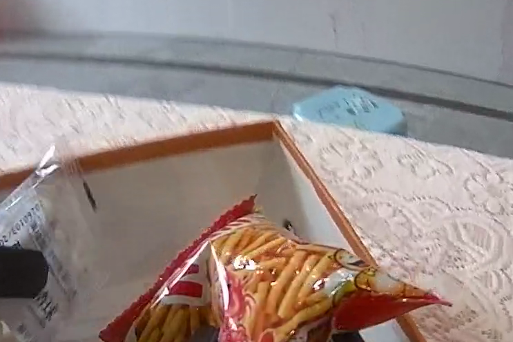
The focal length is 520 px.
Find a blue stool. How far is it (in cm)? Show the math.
Pixel: (342, 106)
Edge pixels: (303, 99), (403, 116)
Apparent size = √((403 − 303)² + (116 − 99)²) = 101 px
Real size ≈ 21.5 cm
Distance = focal length × real size / apparent size = 520 × 21.5 / 101 = 110.7 cm
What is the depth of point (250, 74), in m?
1.536
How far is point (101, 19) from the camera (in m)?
1.767
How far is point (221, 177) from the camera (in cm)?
31.8
